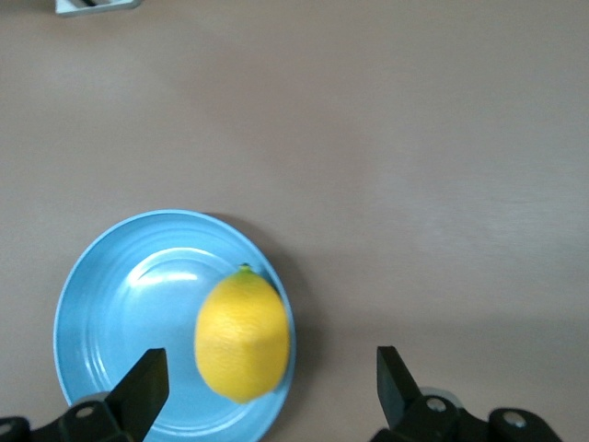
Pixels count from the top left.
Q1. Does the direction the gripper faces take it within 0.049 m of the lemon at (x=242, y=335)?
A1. yes

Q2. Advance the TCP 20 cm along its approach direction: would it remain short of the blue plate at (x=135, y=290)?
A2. no

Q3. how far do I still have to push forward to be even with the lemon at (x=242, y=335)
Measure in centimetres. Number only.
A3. 6.1

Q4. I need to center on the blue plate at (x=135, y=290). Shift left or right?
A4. left

